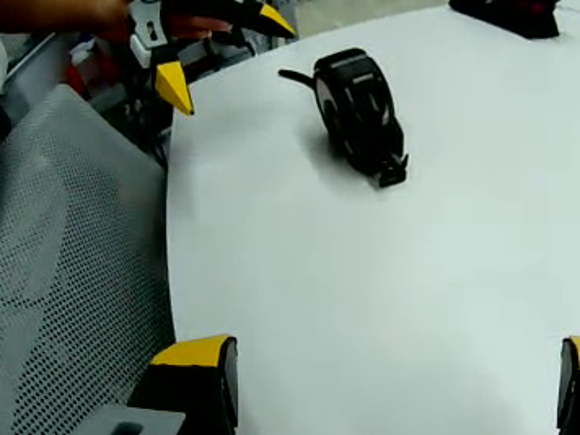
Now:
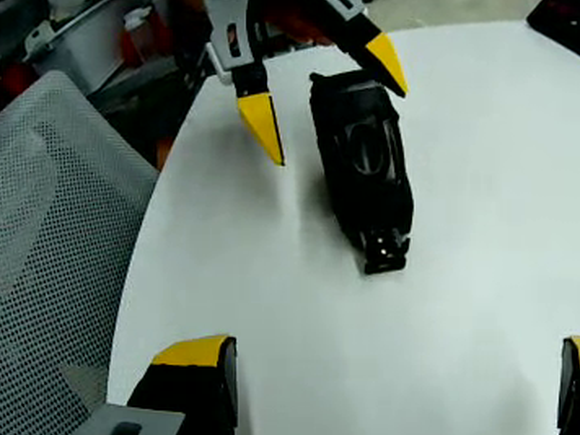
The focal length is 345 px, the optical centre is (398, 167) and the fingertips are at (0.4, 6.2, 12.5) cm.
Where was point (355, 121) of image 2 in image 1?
[357, 80]
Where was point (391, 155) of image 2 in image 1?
[386, 100]
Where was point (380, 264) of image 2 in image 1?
[389, 178]
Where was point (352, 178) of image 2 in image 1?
[354, 124]
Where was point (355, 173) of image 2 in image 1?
[356, 120]
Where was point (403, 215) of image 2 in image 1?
[397, 143]
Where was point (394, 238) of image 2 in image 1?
[394, 159]
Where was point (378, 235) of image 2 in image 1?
[382, 159]
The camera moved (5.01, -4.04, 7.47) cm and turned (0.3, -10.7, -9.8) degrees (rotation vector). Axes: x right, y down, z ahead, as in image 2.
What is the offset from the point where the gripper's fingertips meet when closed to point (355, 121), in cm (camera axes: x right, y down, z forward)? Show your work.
Same point in image 1: (357, 80)
Lens distortion: small
Without the rotation = (357, 80) rotated by (-0.3, 10.7, 9.8) degrees = (437, 82)
Shift in x = 437 - 355 = 82 px
Pixels from centre = 437 - 398 = 39 px
Depth = (focal length * move right - pixels from centre * move ahead) / shift = (345 * 5.01 - 39 * 7.47) / 82 = (1728.45 - 291.33) / 82 = 1437.12 / 82 = 17.5 cm
Right of the camera = (x - centre x) * depth / focal length = (355 - 398) * 17.5 / 345 = -2.2 cm
Down from the camera = (y - centre y) * depth / focal length = (121 - 167) * 17.5 / 345 = -2.3 cm
From the fingertips = (right, down, depth) - fingertips = (-2.2, -2.3, 17.5) - (0.4, 6.2, 12.5) = (-2.6, -8.5, 5.0) cm
Between the fingers? no
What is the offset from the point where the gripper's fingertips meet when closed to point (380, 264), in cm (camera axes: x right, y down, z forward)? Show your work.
Same point in image 1: (389, 178)
Lens distortion: small
Without the rotation = (389, 178) rotated by (-0.3, 10.7, 9.8) degrees = (452, 184)
Shift in y = 184 - 264 = -80 px
Pixels from centre = 184 - 167 = 17 px
Depth = (focal length * move down - pixels from centre * move ahead) / shift = (345 * (-4.04) - 17 * 7.47) / (-80) = (-1393.8 - 126.99) / (-80) = -1520.79 / (-80) = 19.0 cm
Right of the camera ≈ -1.1 cm
Down from the camera ≈ 5.5 cm
From the fingertips = (right, down, depth) - fingertips = (-1.1, 5.5, 19.0) - (0.4, 6.2, 12.5) = (-1.5, -0.7, 6.5) cm
Between the fingers? no
